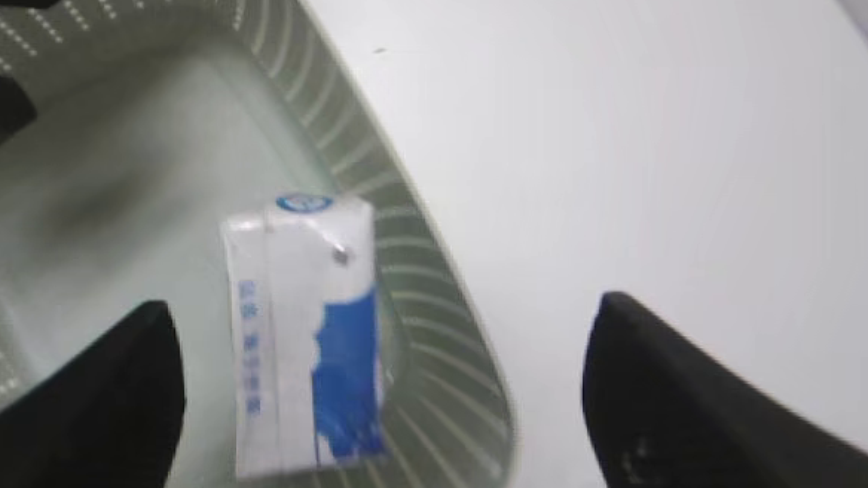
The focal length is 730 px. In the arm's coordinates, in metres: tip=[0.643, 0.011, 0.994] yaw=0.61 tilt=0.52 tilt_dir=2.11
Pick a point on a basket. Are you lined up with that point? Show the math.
Basket: pixel (193, 98)
Going straight down, the gripper lands at: (364, 307)
Offset right in the image ≈ -0.070 m
Offset up in the image ≈ 0.088 m
Image right, in the arm's axes = (cos(yaw), sin(yaw)) = (cos(0.61), sin(0.61)) = (0.820, 0.573)
Image up, in the arm's axes = (-sin(yaw), cos(yaw)) = (-0.573, 0.820)
Move = offset right * image right + offset up * image up = -0.070 * (0.820, 0.573) + 0.088 * (-0.573, 0.820) = (-0.108, 0.032) m
Goal = tip + move = (0.643, 0.011) + (-0.108, 0.032) = (0.535, 0.043) m
Length of the move = sqrt((-0.108)^2 + 0.032^2) = 0.113 m
Lined up (within 0.02 m)? 0.113 >= 0.02, so no
